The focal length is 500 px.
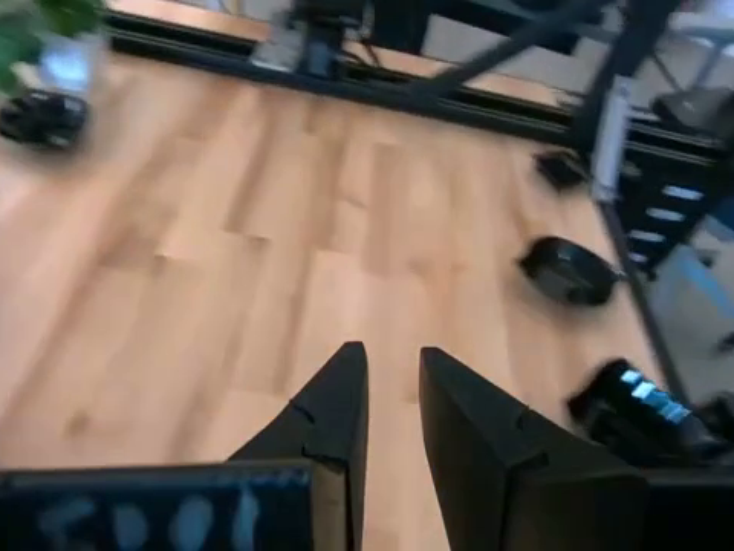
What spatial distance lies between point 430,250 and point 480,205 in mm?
104

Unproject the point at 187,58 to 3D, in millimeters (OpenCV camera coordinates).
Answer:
(-229, -276, 624)

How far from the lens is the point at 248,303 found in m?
0.40

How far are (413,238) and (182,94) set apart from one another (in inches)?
13.12

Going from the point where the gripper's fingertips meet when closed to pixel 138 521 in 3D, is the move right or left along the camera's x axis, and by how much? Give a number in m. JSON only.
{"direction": "left", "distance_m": 0.024}

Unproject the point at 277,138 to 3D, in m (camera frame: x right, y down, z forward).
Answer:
(-0.102, -0.155, 0.559)

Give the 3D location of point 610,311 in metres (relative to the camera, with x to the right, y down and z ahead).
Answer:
(0.233, 0.034, 0.478)

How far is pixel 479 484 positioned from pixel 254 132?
1.789ft

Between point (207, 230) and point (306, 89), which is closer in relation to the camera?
point (207, 230)

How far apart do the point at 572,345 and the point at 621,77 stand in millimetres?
370

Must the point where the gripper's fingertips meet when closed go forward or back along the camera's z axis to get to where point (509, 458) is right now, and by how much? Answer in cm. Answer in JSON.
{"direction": "back", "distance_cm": 4.8}

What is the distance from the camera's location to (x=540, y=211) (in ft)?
1.85

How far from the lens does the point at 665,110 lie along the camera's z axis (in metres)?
1.43

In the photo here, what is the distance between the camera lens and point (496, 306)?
17.77 inches

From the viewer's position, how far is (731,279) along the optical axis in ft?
6.22

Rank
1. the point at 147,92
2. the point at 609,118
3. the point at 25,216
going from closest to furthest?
1. the point at 25,216
2. the point at 147,92
3. the point at 609,118

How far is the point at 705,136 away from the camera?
71.8 cm

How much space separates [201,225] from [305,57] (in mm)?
305

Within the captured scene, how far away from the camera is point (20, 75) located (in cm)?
49.7

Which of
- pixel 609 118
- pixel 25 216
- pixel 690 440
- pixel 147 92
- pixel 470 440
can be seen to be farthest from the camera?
pixel 609 118

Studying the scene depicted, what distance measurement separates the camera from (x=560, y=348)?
434 mm

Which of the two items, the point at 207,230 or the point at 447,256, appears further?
the point at 447,256

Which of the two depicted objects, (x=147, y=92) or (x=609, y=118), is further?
(x=609, y=118)

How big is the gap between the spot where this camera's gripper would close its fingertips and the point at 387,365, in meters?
0.28

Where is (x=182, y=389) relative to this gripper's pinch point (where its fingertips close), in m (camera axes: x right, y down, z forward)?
(-0.136, 0.059, 0.231)

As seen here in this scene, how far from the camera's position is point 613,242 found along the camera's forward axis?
0.55 m

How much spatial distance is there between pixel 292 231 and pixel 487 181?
250mm
